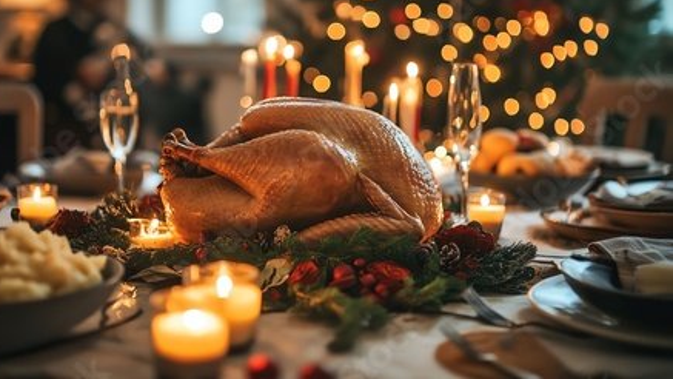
- How far is the roast turkey @ <301, 176> to the glass votive candle holder @ <222, 296>? Round it.
- They're about 30 centimeters apart.
- Whats the length of the glass votive candle holder @ <222, 296>
Round it.
- around 9 centimeters
- Tell me the actual length of the roast turkey. Round it.
- It's about 33 centimeters long.
